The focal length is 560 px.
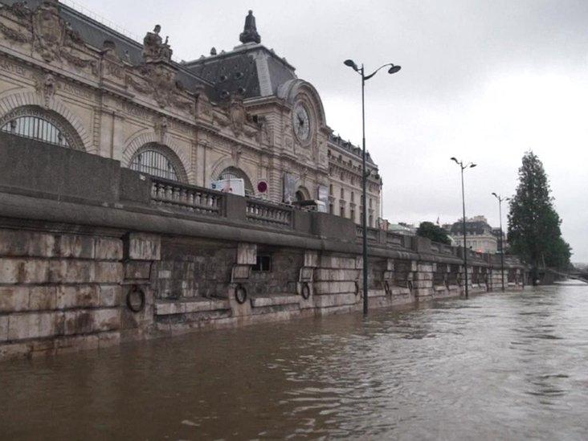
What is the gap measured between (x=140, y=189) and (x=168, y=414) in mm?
5925

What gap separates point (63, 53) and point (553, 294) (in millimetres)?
34589

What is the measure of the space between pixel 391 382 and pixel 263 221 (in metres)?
8.00

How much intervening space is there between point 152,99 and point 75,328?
26693 millimetres

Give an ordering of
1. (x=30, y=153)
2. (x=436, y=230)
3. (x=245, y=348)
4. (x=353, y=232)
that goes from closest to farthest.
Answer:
1. (x=30, y=153)
2. (x=245, y=348)
3. (x=353, y=232)
4. (x=436, y=230)

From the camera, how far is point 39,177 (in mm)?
8575

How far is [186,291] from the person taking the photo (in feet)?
39.8

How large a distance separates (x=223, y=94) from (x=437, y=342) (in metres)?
39.5

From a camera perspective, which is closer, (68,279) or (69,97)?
(68,279)

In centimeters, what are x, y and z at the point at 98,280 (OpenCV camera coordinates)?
(-333, 103, 929)

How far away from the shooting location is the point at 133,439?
4687mm

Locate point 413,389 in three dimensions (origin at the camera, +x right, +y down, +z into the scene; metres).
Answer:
(1.45, 2.06, 6.85)

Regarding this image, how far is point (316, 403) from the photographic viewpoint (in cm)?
608

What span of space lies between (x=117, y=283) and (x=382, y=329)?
7021 mm

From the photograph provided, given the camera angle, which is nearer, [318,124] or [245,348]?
[245,348]

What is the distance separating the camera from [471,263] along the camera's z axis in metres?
40.3

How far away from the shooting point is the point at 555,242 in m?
71.2

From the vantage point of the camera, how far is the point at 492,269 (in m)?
47.8

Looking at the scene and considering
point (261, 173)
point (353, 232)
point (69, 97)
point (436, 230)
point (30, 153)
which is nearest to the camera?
point (30, 153)

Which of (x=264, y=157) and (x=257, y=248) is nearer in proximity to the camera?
(x=257, y=248)

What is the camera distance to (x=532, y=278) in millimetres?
69706

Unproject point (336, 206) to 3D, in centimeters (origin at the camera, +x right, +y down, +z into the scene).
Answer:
(496, -172, 6626)

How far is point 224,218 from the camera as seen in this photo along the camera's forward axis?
1292 cm
